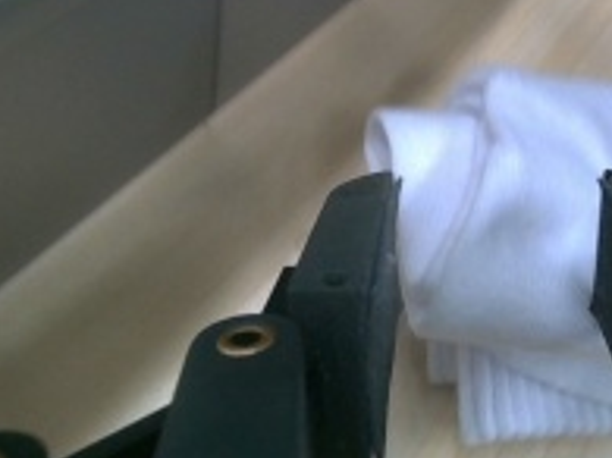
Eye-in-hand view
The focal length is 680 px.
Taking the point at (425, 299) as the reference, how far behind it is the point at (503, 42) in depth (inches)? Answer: 3.2
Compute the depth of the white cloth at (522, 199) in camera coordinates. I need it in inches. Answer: 3.9
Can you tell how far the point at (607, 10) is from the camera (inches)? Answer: 7.6
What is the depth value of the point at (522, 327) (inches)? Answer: 3.9
